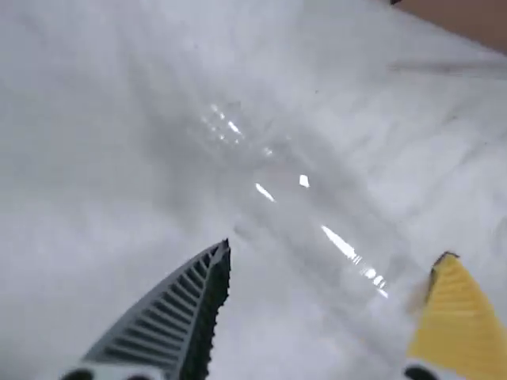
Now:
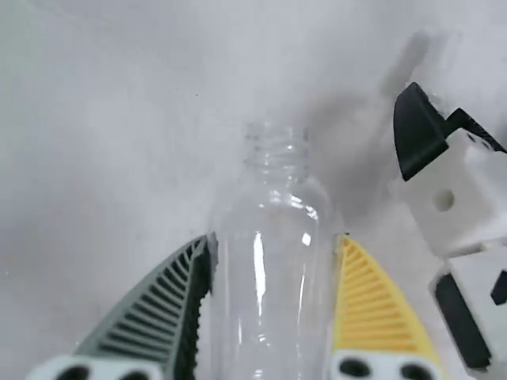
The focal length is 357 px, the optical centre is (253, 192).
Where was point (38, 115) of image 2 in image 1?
out of view
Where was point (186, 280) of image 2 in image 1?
on the gripper
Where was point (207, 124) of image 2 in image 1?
out of view
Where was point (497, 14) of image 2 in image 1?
out of view
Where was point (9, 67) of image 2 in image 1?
out of view
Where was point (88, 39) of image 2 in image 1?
out of view
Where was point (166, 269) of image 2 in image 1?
on the gripper
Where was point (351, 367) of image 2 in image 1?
on the gripper
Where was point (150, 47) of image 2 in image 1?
out of view
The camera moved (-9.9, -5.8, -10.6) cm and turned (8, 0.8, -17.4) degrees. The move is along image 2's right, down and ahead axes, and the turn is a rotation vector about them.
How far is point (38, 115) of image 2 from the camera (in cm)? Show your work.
Match in image 1: out of view, so can't triangulate
Depth by eye ~ 23.0 cm
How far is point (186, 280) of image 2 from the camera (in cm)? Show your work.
Match in image 1: it moves with the camera, so can't triangulate
Depth by eye ~ 10.4 cm
